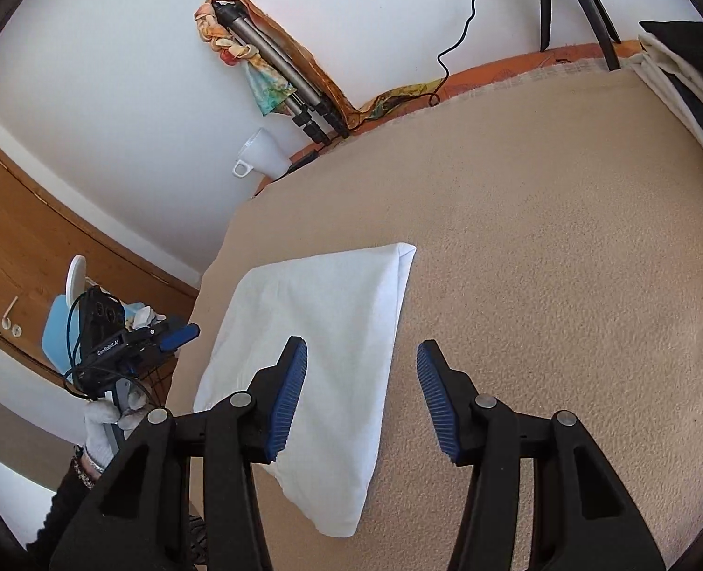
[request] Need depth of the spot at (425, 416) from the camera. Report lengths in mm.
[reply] I'd say 149 mm.
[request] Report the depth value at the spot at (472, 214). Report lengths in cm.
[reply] The spot at (472, 214) sits about 19.0 cm away.
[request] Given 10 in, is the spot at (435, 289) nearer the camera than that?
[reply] Yes
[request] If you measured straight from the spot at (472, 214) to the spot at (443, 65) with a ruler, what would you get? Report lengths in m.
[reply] Roughly 0.276 m.
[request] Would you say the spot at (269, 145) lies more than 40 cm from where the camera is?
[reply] Yes
